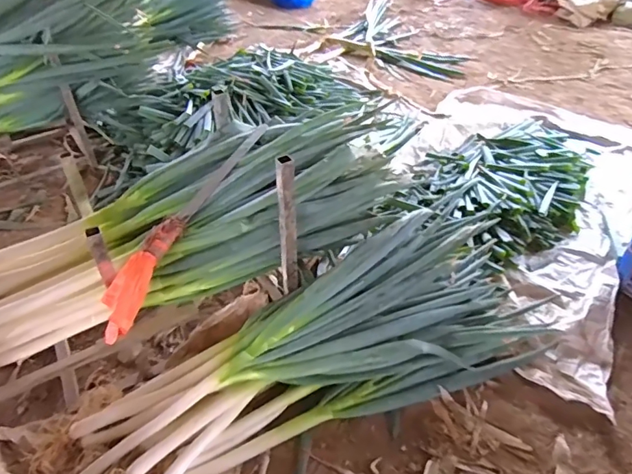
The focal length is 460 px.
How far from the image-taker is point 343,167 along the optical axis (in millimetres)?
958

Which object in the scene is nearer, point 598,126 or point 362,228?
point 362,228

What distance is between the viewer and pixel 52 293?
0.801m

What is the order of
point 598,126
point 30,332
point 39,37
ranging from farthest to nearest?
point 598,126 > point 39,37 > point 30,332

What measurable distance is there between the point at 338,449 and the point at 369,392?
13.7 centimetres

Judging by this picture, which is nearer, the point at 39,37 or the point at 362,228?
the point at 362,228

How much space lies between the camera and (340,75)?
7.495 ft

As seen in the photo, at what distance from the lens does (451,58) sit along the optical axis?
8.017 ft

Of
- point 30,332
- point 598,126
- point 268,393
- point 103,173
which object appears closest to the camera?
point 30,332

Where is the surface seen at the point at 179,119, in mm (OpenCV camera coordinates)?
(-488, -420, 1627)

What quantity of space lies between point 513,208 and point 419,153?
0.423m

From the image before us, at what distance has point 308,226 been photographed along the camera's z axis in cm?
97.6

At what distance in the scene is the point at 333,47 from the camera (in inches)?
98.87

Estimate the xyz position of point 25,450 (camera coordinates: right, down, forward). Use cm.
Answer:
(-53.1, 39.0, 81.6)

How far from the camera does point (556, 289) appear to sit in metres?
1.257

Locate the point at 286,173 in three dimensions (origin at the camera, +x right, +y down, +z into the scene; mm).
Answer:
(-53, -114, 823)

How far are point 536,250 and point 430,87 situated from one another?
3.683 ft

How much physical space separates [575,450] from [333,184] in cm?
72.0

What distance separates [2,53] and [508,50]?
2276 mm

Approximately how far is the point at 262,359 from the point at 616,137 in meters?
1.714

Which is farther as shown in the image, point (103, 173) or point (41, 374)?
point (103, 173)

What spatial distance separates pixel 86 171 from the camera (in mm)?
1665

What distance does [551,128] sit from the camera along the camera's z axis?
1907mm
